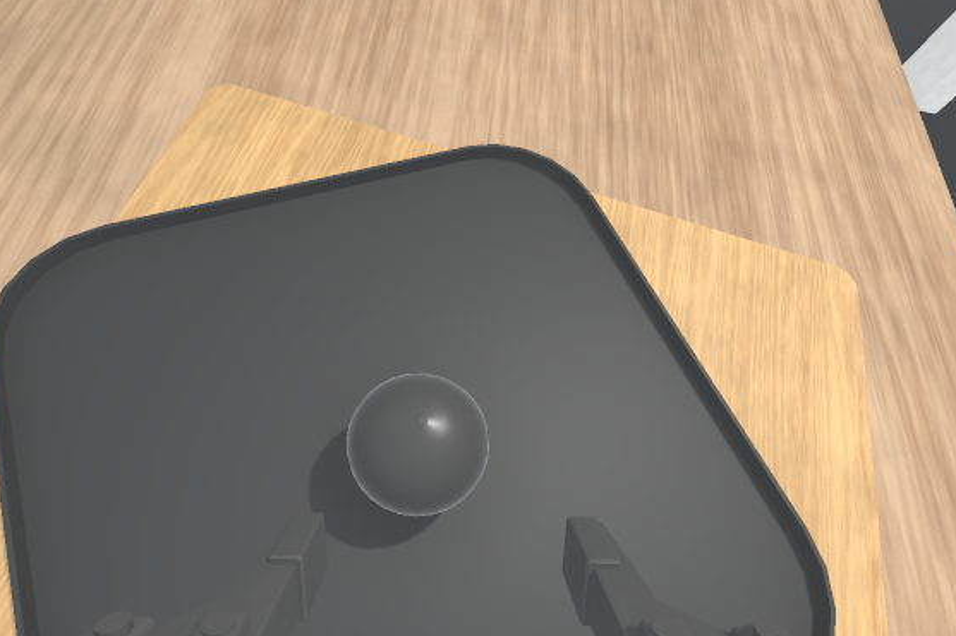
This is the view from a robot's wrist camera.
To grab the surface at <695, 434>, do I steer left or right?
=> right
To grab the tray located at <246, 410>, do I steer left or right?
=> left
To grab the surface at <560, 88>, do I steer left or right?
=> right
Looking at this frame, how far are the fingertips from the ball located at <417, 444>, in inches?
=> 2.5 inches
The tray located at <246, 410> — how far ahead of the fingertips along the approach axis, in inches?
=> 4.6 inches
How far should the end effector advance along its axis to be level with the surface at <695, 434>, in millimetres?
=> 137 millimetres
